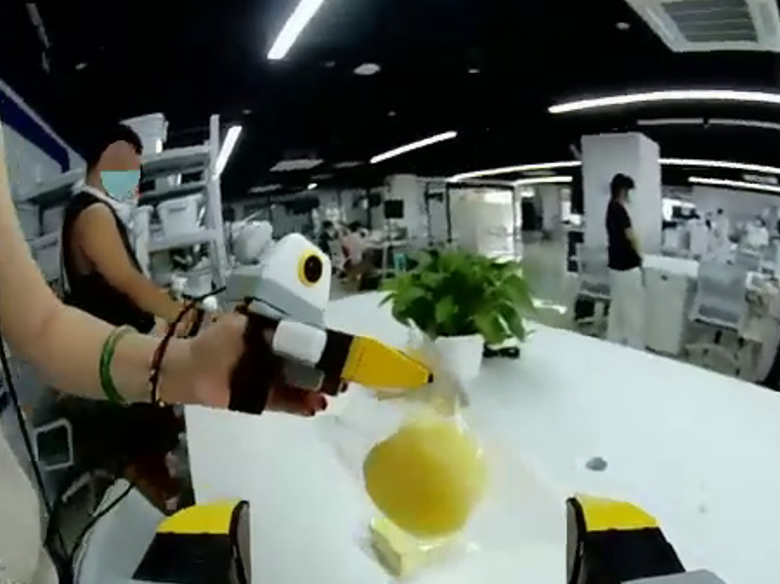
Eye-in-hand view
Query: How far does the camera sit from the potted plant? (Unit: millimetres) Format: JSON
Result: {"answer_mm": 819}
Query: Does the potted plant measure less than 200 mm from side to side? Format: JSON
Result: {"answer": false}
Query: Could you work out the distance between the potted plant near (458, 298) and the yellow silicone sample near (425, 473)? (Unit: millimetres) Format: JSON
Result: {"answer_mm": 652}
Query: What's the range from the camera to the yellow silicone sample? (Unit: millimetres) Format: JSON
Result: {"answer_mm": 201}
